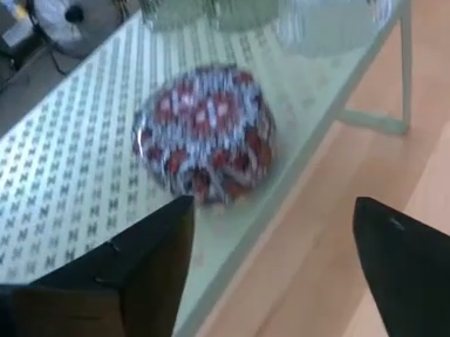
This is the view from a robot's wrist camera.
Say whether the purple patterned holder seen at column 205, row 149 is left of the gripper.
yes
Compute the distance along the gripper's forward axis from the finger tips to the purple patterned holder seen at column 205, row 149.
Roughly 4.5 cm ahead of the tips.
